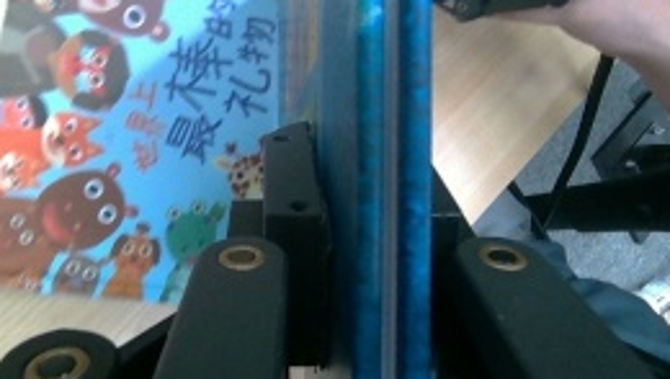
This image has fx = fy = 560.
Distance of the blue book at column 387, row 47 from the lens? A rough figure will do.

Looking through the camera, the blue book at column 387, row 47 is about 7 centimeters away.

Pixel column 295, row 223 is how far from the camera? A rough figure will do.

From the lens, pixel column 295, row 223 is about 8 centimeters away.

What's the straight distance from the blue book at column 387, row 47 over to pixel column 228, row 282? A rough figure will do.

The segment joining the blue book at column 387, row 47 and pixel column 228, row 282 has a length of 4 centimeters.

